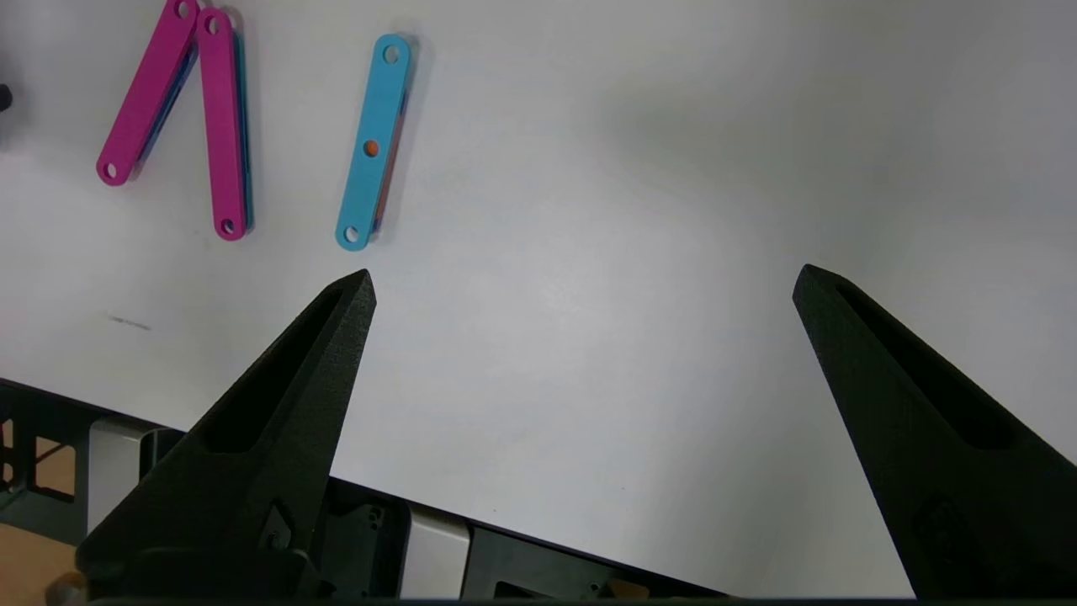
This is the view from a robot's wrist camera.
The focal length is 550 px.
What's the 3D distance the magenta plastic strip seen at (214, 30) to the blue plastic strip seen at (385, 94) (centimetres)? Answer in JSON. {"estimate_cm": 11.2}
